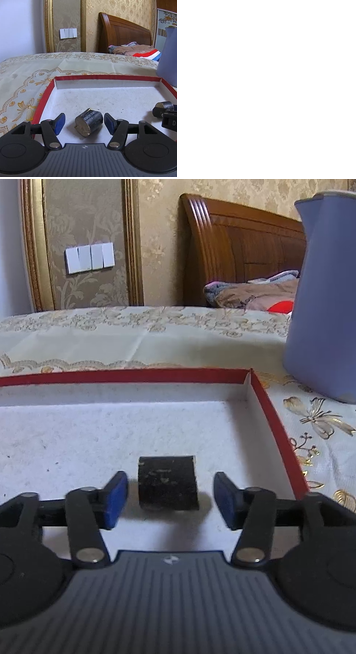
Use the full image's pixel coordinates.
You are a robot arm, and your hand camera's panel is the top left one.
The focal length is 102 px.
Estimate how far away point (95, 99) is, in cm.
22.4
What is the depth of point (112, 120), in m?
0.110
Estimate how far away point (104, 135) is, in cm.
15.3
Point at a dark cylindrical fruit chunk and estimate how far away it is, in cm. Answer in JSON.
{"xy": [89, 125], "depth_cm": 13.5}
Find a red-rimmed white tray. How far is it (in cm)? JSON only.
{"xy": [80, 78], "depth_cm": 24.4}
